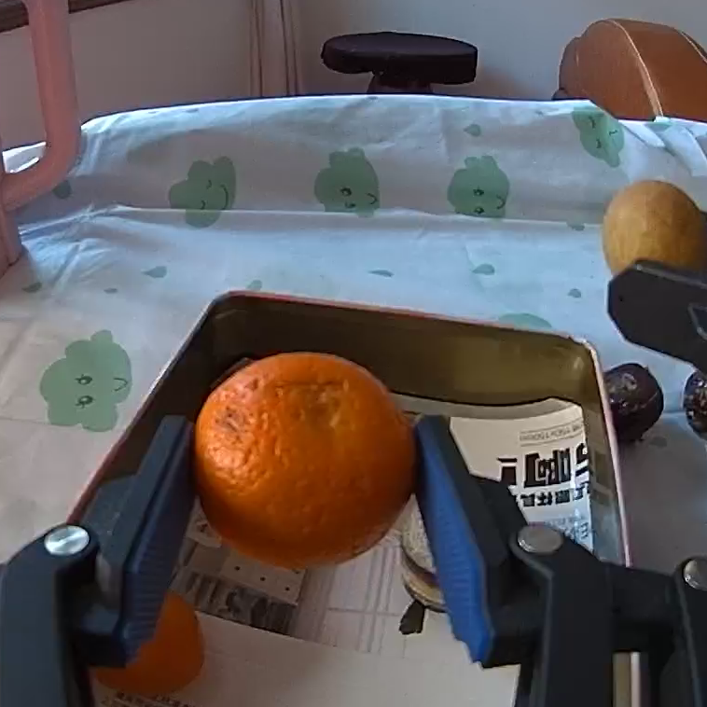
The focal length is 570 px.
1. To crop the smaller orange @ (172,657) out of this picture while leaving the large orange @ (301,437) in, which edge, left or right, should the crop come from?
left
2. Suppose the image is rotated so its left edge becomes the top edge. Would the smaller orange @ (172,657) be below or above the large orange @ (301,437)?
above
